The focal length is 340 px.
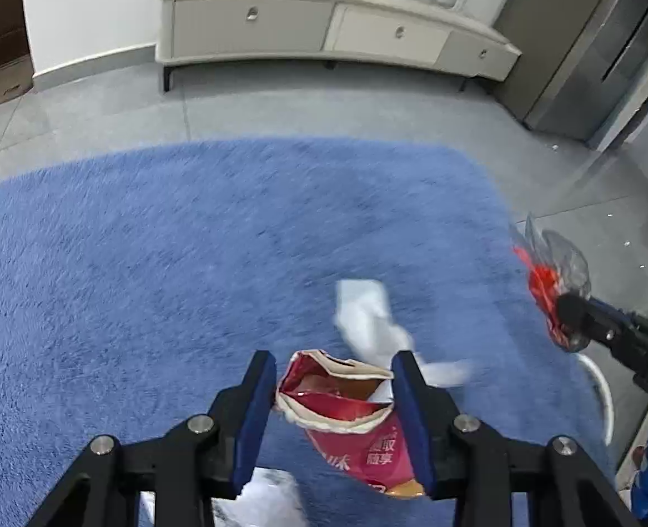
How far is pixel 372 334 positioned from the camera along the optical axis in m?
0.222

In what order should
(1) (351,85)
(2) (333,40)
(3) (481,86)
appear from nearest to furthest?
(2) (333,40), (1) (351,85), (3) (481,86)

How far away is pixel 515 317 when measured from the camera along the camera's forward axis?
269 millimetres

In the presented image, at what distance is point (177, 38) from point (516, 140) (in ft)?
5.406

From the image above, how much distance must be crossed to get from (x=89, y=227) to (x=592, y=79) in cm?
232.3

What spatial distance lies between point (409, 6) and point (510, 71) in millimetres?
861

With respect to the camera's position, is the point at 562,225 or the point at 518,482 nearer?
the point at 518,482

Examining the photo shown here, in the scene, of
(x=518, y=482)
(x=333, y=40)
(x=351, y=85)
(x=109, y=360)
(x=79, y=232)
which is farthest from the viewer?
(x=351, y=85)

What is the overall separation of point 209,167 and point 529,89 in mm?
1991

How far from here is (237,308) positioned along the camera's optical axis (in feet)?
0.723

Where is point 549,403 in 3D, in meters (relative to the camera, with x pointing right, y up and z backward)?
(0.197, -0.122, -0.231)

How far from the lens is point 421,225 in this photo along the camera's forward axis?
0.298 metres

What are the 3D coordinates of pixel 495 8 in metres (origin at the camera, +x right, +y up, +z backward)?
(1.007, 1.542, -1.417)

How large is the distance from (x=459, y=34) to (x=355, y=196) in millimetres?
1547

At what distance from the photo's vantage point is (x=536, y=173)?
1385 mm

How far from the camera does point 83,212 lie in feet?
0.743

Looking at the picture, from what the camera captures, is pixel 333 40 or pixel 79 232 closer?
pixel 79 232

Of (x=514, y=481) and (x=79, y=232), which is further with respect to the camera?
(x=79, y=232)

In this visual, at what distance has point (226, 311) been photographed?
21.7 centimetres

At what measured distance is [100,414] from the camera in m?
0.161

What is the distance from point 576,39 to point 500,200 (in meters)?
1.729

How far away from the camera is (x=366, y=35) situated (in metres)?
1.173

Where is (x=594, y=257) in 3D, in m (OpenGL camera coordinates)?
(1.208, 0.034, -1.173)
